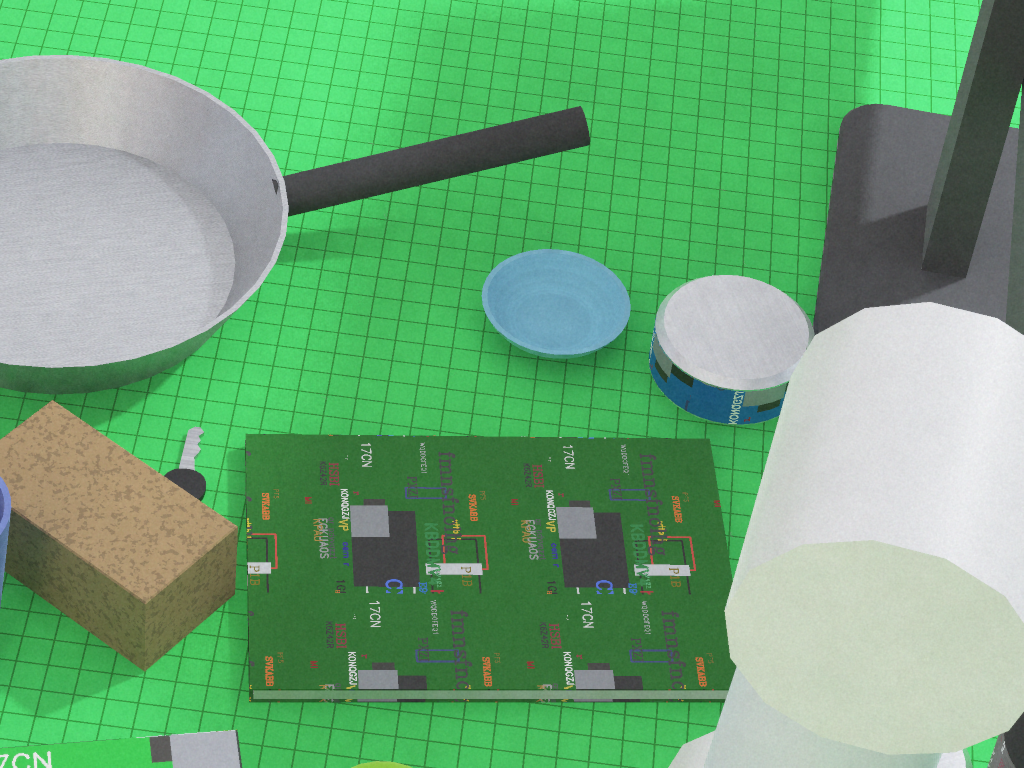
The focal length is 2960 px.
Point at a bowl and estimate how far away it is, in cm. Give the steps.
Pixel: (555, 303)
Edge pixels: (483, 304), (629, 304)
Size in the image = 629 - 483 = 146 px
Actual size ~ 7.8 cm
Distance = focal length * actual size / size in the image = 2960 * 7.8 / 146 = 158.1 cm
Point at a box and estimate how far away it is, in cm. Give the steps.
Pixel: (111, 537)
Edge pixels: (54, 605), (152, 468)
Size in the image = sqrt((152 - 54)**2 + (605 - 468)**2) = 168 px
Actual size ~ 8.1 cm
Distance = focal length * actual size / size in the image = 2960 * 8.1 / 168 = 142.7 cm
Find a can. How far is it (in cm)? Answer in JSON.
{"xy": [728, 348], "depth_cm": 154.5}
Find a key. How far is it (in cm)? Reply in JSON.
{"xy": [187, 468], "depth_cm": 149.4}
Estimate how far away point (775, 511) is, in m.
0.926
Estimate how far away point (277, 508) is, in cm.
147.2
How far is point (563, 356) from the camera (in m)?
1.556
